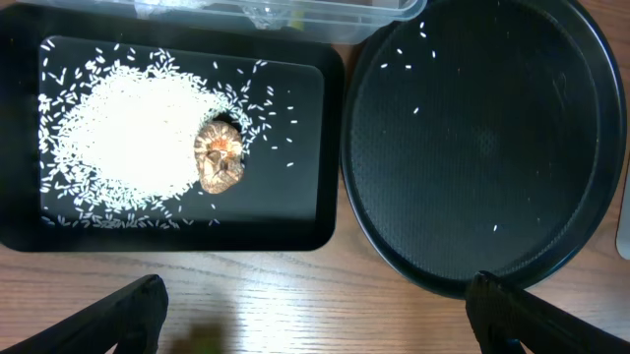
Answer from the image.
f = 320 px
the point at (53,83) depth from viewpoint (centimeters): 27.0
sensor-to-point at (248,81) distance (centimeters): 30.3
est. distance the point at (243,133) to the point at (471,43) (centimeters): 26.5
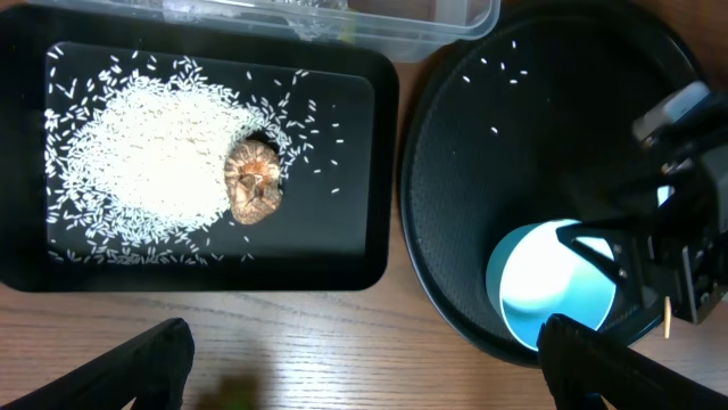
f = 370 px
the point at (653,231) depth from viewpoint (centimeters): 23.1
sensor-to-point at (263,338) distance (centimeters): 32.0
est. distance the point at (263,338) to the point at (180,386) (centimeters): 24.5
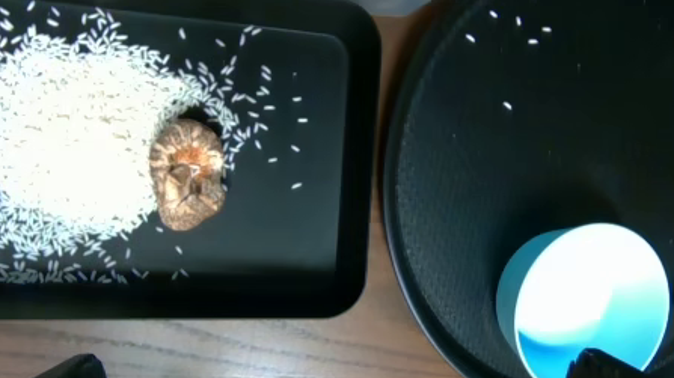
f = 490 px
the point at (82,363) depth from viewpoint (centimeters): 8.6
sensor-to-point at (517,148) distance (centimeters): 35.2
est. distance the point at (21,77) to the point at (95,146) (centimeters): 5.5
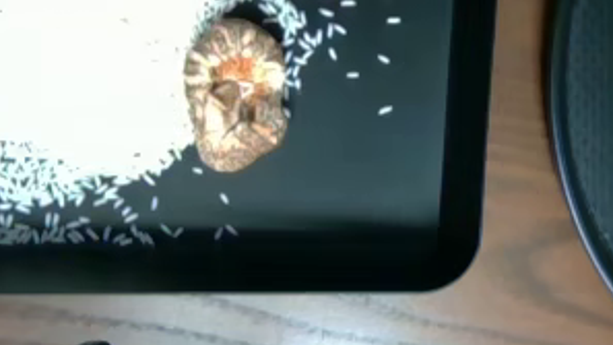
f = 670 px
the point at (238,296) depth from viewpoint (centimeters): 33.2
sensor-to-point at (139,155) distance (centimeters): 31.9
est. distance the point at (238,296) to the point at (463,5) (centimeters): 17.4
